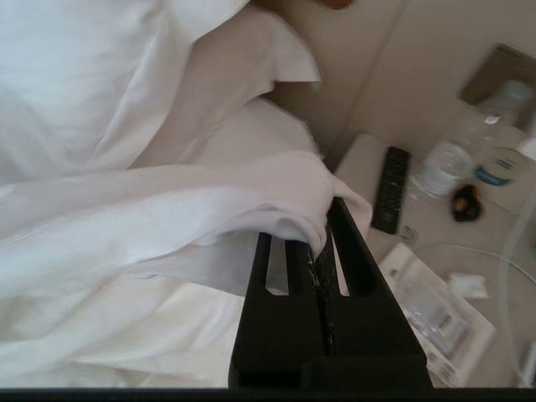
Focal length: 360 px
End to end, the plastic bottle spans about 21.3cm.
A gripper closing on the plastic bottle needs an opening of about 6.5cm.
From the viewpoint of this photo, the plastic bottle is 54.6cm away.
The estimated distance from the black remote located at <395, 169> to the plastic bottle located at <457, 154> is 10.7cm.
